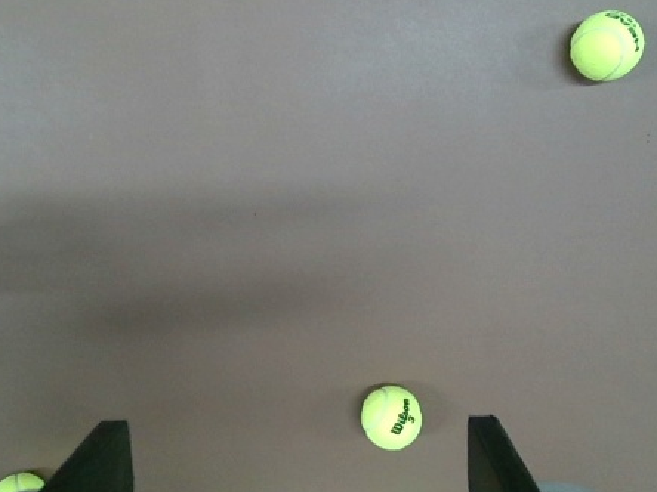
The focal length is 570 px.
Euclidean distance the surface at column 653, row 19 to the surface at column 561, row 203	20.8 cm
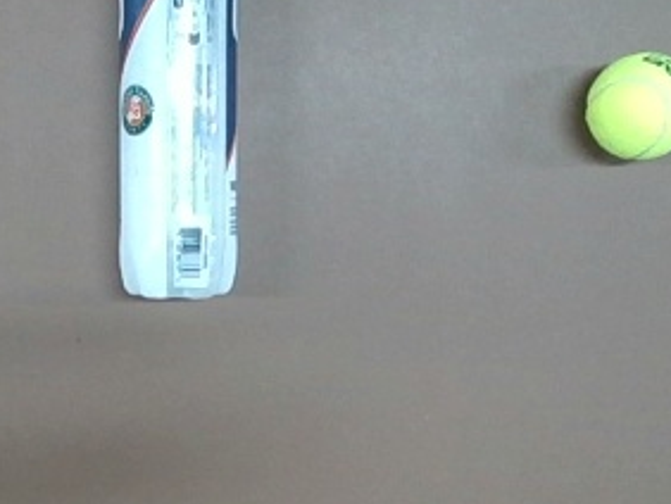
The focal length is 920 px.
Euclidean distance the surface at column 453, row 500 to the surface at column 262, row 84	32.2 cm
